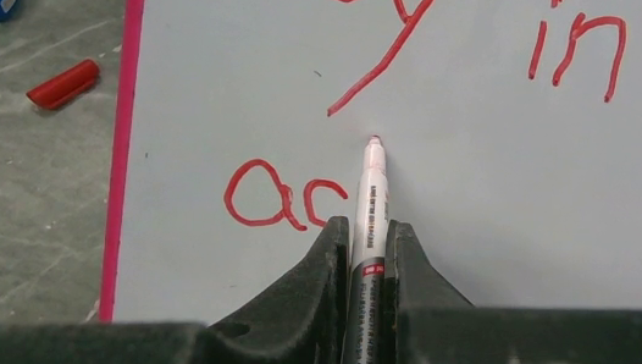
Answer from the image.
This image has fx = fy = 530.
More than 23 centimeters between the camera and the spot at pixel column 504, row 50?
No
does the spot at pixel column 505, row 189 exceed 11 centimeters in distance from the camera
Yes
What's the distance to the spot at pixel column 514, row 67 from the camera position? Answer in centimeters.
Around 18.4 centimeters
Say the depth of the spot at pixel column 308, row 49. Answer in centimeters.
Around 18.8 centimeters
